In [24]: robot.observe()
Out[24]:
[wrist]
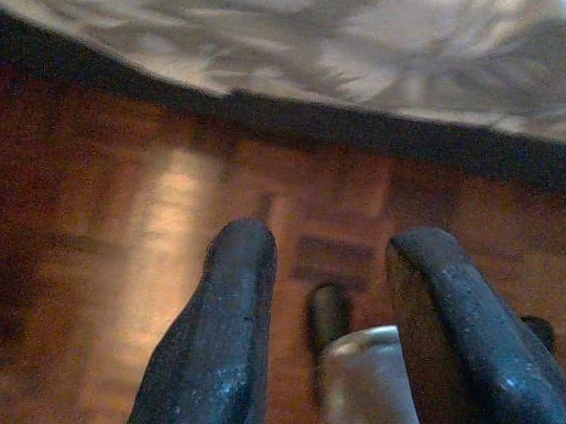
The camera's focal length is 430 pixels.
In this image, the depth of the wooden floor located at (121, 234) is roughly 686 millimeters.
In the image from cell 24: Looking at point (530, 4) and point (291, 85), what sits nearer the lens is point (530, 4).
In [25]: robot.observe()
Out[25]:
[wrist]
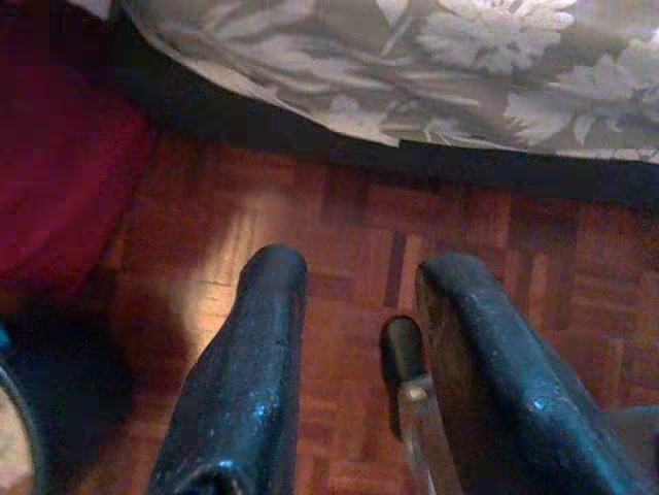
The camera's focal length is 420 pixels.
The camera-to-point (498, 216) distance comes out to 726 millimeters.
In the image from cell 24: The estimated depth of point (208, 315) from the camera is 65 millimeters.
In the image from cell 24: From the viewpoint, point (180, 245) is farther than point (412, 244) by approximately 591 millimeters.
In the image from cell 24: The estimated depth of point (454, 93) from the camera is 413 millimeters.
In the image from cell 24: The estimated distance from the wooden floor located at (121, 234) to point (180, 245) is 95 millimeters.
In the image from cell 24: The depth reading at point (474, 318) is 63 millimeters.
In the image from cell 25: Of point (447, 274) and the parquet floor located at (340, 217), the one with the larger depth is the parquet floor located at (340, 217).
